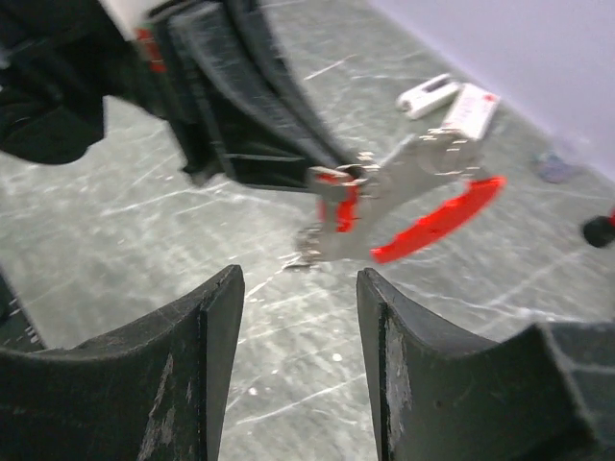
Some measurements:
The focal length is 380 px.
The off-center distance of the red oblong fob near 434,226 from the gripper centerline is 8 centimetres to the right.
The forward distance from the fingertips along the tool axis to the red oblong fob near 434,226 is 6 centimetres.
